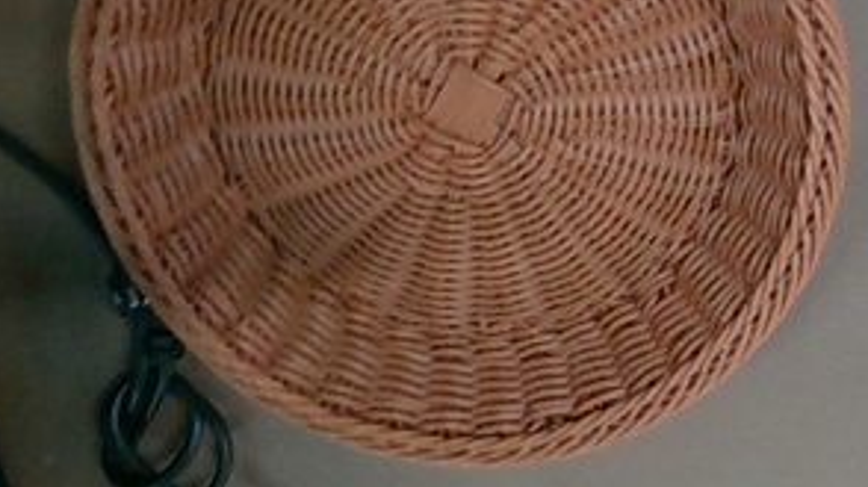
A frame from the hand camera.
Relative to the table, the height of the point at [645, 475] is 0.00 m.
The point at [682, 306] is 0.03 m above the table.
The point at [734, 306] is 0.05 m above the table.
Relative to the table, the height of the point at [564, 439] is 0.06 m.
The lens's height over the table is 0.46 m.
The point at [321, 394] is 0.05 m above the table.
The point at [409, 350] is 0.02 m above the table.
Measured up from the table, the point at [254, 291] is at 0.03 m.
